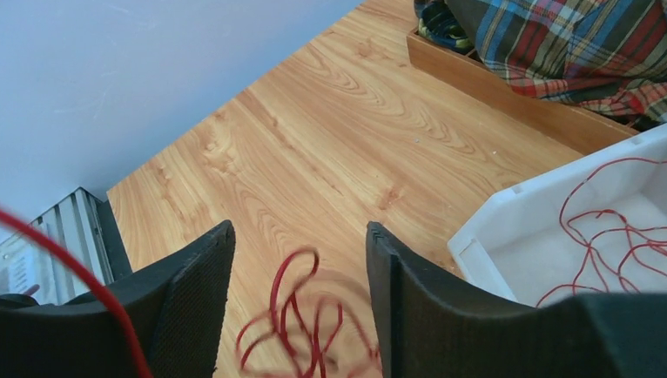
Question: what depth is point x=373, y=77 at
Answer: 514 millimeters

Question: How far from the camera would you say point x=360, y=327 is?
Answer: 336 millimeters

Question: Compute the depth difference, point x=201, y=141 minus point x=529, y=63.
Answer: 222 millimeters

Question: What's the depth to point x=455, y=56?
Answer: 419 millimeters

